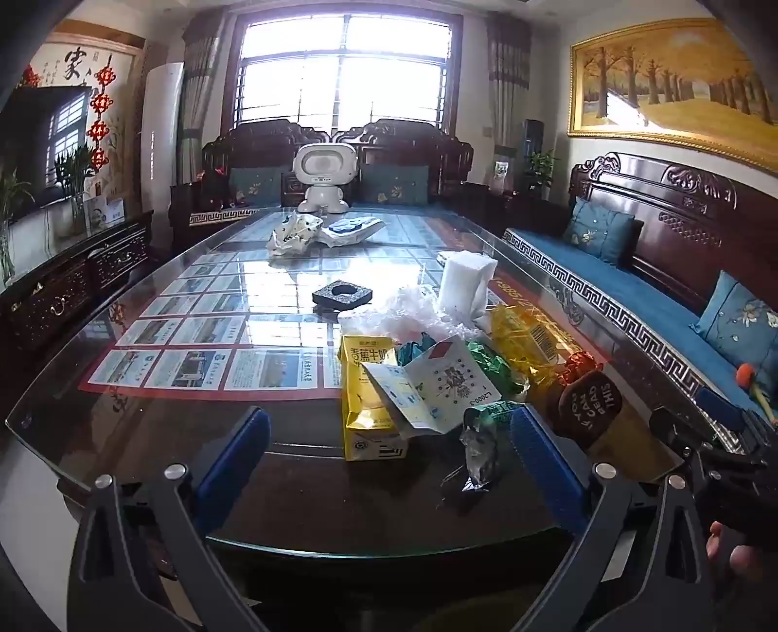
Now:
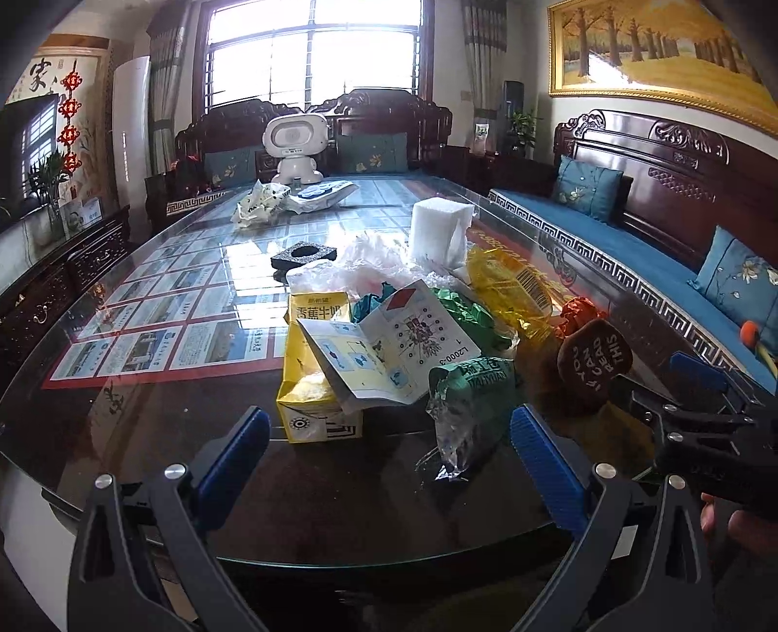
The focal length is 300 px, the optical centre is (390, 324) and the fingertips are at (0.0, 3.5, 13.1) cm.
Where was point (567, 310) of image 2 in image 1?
[570, 362]
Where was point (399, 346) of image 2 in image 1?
[438, 388]
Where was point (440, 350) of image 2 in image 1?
[470, 394]
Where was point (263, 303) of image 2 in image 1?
[308, 336]
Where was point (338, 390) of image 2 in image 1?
[397, 421]
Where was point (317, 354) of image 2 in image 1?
[381, 393]
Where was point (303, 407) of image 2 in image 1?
[366, 433]
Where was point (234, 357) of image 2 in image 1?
[287, 384]
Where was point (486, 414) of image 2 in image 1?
[504, 445]
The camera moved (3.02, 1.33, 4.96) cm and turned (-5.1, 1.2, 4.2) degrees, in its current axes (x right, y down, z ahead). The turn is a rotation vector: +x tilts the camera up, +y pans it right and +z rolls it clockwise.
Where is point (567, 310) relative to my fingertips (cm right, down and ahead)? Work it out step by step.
Same point in image 1: (570, 362)
Lens distortion: too large to triangulate
Estimated depth ≈ 22.8 cm
Right of the camera ≈ 15.3 cm
Down from the camera ≈ -1.3 cm
From the fingertips = (right, down, depth) - fingertips = (15.3, -1.3, 22.8) - (0.0, 3.5, 13.1) = (15.3, -4.8, 9.7) cm
Between the fingers? no
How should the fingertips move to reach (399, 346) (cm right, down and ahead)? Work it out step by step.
Same point in image 1: (438, 388)
Lens distortion: small
Corrected for the turn = (438, 388) rotated by (5.1, -1.2, -4.2) degrees = (434, 357)
Parallax in x = 434 - 399 = 35 px
Pixels from centre = 434 - 390 = 44 px
Depth = (focal length * move right - pixels from centre * move ahead) / parallax = (300 * 3.02 - 44 * 4.96) / 35 = (906 - 218.24) / 35 = 687.76 / 35 = 19.7 cm
Right of the camera = (x - centre x) * depth / focal length = (399 - 390) * 19.7 / 300 = 0.6 cm
Down from the camera = (y - centre y) * depth / focal length = (346 - 324) * 19.7 / 300 = 1.4 cm
From the fingertips = (right, down, depth) - fingertips = (0.6, 1.4, 19.7) - (0.0, 3.5, 13.1) = (0.6, -2.1, 6.6) cm
Between the fingers? no
